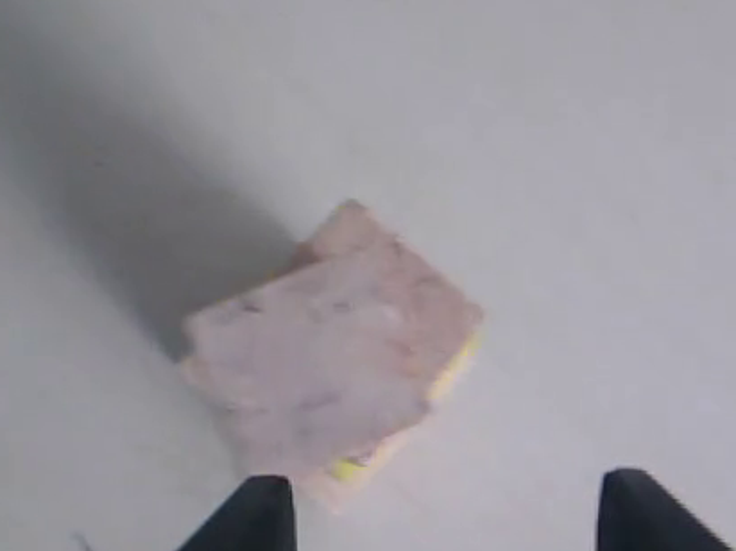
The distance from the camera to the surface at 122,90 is 0.419 m.
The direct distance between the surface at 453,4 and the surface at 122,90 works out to 0.165 m.
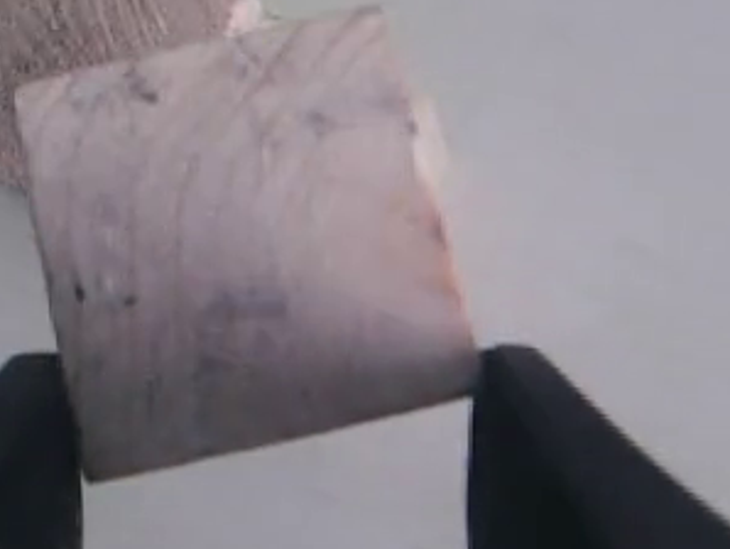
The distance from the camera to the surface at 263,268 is 0.112 m.
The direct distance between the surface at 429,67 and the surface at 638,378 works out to 0.114 m.
